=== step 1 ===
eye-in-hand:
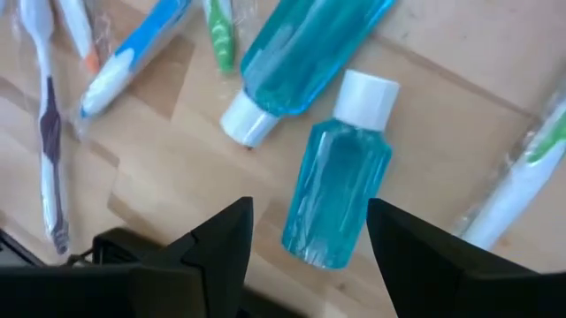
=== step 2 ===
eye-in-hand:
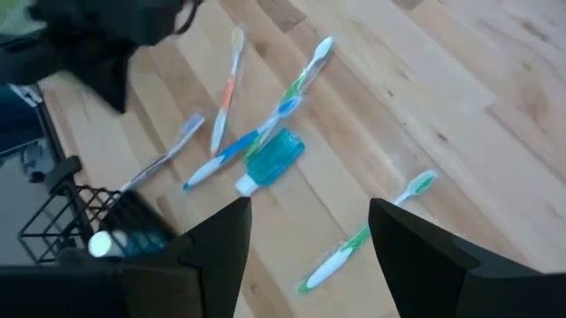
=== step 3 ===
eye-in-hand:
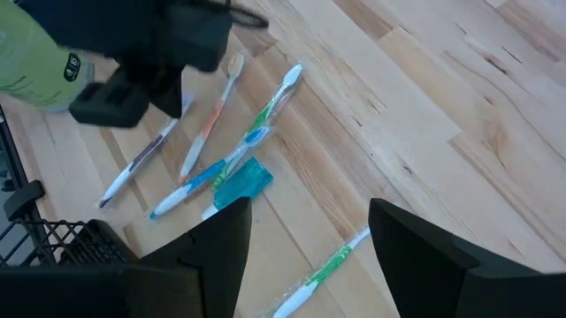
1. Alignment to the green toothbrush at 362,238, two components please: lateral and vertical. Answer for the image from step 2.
I'd say 7.3 centimetres right and 12.7 centimetres down.
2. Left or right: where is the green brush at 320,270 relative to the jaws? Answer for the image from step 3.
The answer is right.
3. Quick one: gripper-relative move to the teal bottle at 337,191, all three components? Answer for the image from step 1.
The move is 1.2 centimetres right, 0.1 centimetres up and 1.3 centimetres forward.
